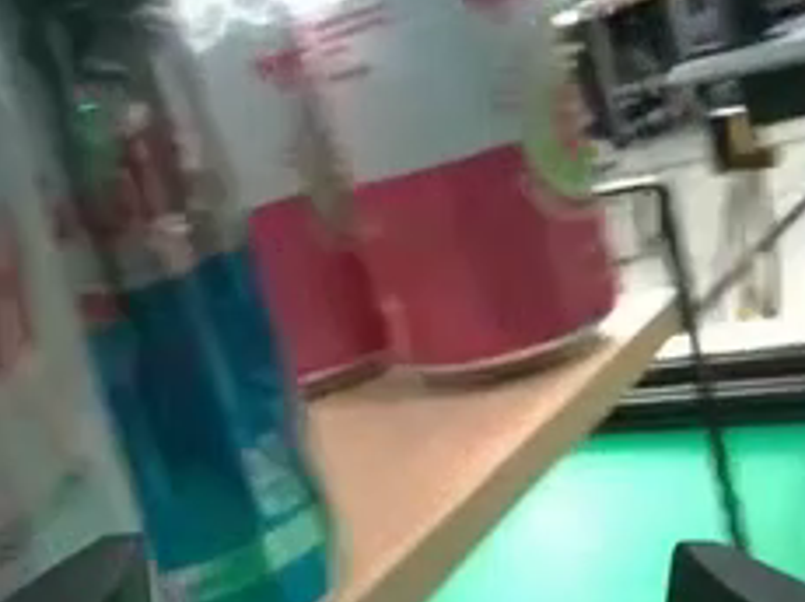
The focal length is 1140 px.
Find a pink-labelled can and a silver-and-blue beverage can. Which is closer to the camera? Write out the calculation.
Pink-labelled can: pixel (449, 96), depth: about 27.0 cm
Silver-and-blue beverage can: pixel (208, 411), depth: about 18.2 cm
Compare the depths: 18.2 < 27.0
Closer to the camera: silver-and-blue beverage can
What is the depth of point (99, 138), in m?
0.168
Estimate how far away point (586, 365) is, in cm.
28.8
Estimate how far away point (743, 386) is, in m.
0.606
